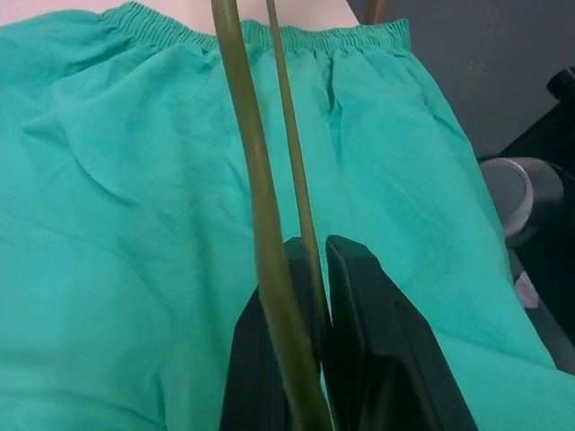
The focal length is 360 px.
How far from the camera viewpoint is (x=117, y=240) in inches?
6.24

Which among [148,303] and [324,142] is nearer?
[148,303]

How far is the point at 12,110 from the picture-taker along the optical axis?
0.661 ft

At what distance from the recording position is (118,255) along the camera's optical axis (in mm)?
154

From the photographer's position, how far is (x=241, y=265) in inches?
6.00

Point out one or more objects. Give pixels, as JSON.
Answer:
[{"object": "wire", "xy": [301, 207]}]

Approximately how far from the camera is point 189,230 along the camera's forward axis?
16.0cm

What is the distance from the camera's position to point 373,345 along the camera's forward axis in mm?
60

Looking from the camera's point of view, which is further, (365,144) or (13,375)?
(365,144)

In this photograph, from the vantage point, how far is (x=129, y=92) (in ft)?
0.685

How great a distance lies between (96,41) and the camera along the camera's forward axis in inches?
9.10

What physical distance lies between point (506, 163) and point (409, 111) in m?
0.207

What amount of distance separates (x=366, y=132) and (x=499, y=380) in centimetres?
12.9

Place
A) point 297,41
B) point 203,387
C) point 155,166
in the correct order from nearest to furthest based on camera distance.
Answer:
point 203,387
point 155,166
point 297,41

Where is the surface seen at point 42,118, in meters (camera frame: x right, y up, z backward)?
(-0.141, 0.056, -0.198)

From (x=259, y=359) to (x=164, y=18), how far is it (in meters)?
0.258

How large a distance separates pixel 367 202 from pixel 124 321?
12.1 cm

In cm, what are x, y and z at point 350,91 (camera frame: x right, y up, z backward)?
(3.6, 7.7, -21.5)
